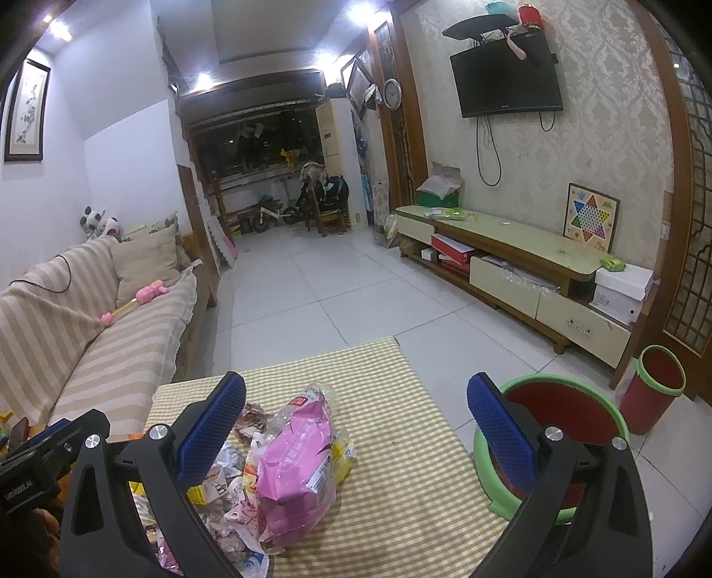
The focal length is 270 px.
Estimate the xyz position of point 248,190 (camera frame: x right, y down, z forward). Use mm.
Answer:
(-1851, -1886, 4195)

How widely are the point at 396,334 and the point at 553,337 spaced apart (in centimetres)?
78.2

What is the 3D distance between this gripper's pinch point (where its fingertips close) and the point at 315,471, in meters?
0.136

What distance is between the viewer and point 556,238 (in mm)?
1123

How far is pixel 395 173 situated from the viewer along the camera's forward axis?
2.508 meters

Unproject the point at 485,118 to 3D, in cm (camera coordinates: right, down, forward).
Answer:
(82.8, -116.7, 132.3)

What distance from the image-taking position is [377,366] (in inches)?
19.89

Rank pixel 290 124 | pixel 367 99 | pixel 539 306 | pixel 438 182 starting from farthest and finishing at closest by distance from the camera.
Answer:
pixel 290 124, pixel 367 99, pixel 438 182, pixel 539 306

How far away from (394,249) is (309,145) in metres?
2.639

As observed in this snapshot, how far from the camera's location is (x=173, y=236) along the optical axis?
146.2cm

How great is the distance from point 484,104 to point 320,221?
2329 mm

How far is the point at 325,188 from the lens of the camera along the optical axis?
3024mm

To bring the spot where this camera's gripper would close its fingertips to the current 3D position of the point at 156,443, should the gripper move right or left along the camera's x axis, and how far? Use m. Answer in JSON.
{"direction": "left", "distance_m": 0.059}

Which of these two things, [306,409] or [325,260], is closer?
[306,409]

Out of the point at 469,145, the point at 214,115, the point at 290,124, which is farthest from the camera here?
the point at 290,124

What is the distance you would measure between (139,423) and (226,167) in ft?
14.579

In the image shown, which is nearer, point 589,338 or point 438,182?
point 589,338

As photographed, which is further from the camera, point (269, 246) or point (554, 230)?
point (269, 246)

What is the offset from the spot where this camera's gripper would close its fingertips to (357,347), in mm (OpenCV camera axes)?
(2, 60, 435)

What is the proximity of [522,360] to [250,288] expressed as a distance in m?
2.002

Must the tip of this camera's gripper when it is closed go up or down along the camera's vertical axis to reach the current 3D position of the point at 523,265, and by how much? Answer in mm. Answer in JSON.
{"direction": "up", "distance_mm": 203}

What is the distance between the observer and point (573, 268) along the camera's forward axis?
2.750 ft

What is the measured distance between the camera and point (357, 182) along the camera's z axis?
3133 mm

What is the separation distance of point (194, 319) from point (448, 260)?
5.021 feet

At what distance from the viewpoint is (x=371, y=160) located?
2968mm

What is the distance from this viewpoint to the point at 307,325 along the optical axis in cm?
154.2

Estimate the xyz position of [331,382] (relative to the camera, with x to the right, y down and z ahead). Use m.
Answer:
(-0.045, 0.149, 0.482)
